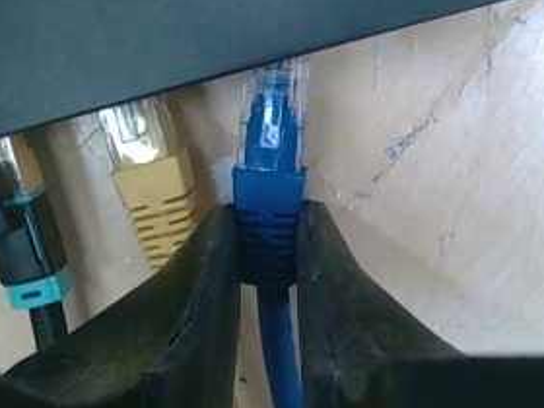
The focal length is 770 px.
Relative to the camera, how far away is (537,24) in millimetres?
144

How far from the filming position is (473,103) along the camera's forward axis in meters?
0.15

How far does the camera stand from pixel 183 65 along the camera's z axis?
0.13 metres

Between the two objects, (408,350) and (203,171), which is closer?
(408,350)

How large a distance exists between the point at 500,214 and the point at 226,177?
56mm

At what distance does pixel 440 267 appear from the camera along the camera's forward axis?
0.521ft

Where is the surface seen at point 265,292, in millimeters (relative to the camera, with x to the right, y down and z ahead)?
(-1, 16, 145)

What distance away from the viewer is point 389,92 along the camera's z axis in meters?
0.15

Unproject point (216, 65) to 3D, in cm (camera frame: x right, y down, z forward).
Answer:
(-0.9, -2.4, 13.0)

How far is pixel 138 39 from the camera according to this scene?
5.11 inches

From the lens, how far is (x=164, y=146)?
14.4 cm

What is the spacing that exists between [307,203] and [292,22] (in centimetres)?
3.7

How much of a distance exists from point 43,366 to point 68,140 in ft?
0.30

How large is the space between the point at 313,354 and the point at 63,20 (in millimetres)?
78

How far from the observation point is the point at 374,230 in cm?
15.8

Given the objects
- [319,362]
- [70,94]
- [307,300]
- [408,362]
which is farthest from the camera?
[70,94]

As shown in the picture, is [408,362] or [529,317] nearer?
[408,362]

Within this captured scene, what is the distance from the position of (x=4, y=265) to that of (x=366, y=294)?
0.09 meters

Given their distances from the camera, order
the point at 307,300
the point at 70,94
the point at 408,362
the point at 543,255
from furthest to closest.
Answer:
1. the point at 543,255
2. the point at 70,94
3. the point at 307,300
4. the point at 408,362

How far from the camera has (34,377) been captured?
75 mm

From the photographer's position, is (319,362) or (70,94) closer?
(319,362)

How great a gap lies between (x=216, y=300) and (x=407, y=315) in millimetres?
25

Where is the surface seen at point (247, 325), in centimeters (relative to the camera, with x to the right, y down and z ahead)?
(-0.5, 2.5, 16.3)
